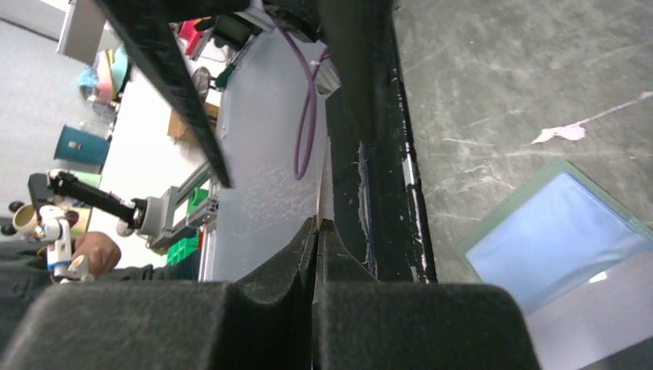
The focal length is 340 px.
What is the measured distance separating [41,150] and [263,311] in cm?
294.3

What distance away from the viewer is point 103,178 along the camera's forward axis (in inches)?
87.30

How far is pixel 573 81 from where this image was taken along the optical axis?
24.1 centimetres

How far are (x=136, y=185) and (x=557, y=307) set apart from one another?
2598 millimetres

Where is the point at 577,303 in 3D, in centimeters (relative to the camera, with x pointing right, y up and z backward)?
(14.5, -7.1, -19.6)

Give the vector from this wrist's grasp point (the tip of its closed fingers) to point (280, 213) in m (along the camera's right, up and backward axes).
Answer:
(-0.074, -0.027, -0.368)

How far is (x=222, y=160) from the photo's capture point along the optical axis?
125mm

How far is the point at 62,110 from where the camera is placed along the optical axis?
7.908 ft

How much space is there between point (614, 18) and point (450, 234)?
19.4 cm

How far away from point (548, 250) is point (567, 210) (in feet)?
0.096

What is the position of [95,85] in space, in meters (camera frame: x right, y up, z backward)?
(-1.832, 0.751, -2.550)

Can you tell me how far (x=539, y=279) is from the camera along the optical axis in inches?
8.62

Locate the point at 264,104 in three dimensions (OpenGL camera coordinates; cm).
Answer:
(-13.8, 16.0, -67.5)

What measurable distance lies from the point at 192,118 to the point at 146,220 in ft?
3.002

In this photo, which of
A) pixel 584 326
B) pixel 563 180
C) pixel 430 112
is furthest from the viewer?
pixel 430 112

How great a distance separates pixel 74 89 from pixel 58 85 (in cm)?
9.1

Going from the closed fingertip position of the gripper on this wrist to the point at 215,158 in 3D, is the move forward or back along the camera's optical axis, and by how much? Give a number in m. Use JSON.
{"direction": "back", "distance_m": 0.027}

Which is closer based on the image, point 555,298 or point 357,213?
point 555,298

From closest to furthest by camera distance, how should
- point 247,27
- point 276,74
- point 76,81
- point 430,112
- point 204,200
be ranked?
point 430,112, point 276,74, point 204,200, point 247,27, point 76,81

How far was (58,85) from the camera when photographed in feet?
8.046

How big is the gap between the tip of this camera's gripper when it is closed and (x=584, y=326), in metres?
0.167

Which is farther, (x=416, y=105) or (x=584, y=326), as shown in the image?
(x=416, y=105)

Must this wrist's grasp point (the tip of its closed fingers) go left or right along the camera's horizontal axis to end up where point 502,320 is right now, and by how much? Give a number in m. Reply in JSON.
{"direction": "right", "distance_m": 0.022}

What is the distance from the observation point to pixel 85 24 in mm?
810

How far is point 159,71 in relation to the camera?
10.4 centimetres

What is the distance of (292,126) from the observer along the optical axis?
55.8cm
